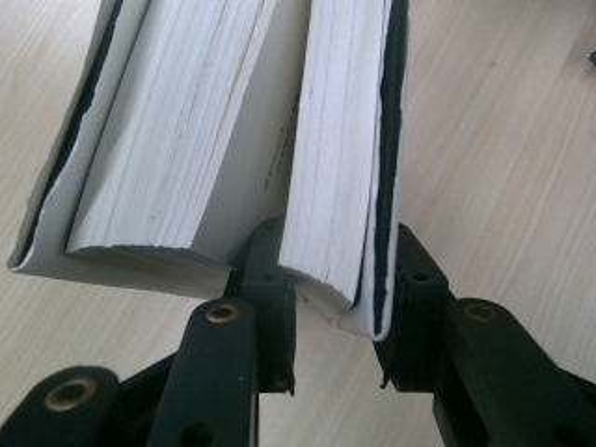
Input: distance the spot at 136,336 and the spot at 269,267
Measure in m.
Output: 0.222 m
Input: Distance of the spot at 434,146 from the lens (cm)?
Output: 27.8 cm
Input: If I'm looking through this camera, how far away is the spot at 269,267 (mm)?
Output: 82 mm
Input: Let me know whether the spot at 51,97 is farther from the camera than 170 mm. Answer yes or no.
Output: Yes
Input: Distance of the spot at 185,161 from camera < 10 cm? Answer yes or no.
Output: Yes
